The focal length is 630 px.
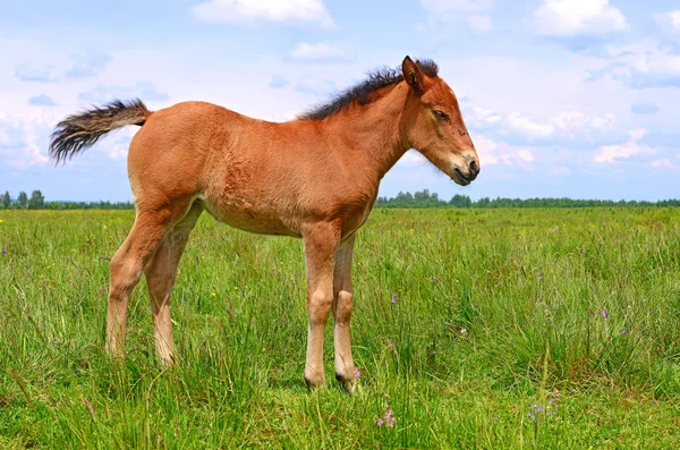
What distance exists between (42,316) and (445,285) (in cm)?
401

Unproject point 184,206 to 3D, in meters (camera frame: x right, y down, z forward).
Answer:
(-1.27, -0.15, 5.12)

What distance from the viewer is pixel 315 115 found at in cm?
539

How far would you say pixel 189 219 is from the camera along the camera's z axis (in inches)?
215

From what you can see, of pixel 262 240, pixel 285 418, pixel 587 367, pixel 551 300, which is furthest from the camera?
pixel 262 240

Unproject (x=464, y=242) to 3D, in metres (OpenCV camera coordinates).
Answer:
(1.89, 0.26, 9.58)

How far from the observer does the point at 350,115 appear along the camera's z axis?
5199 mm

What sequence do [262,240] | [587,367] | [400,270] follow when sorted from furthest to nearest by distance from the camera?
[262,240]
[400,270]
[587,367]

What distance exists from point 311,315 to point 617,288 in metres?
3.49

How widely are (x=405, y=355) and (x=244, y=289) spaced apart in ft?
9.25

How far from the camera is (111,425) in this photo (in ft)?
12.1

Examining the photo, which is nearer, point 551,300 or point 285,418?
point 285,418

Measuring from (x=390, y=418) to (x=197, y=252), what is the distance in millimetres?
7078

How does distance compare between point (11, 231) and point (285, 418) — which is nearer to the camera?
point (285, 418)

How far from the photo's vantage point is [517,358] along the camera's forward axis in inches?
206

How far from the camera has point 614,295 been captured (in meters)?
6.24

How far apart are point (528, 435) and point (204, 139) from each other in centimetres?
327

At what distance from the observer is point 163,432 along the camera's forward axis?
12.0 ft

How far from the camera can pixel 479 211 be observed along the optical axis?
40062 millimetres

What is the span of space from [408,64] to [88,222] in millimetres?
15988

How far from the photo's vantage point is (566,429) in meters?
3.83

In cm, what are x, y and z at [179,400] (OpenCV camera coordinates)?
(-107, 118, 420)
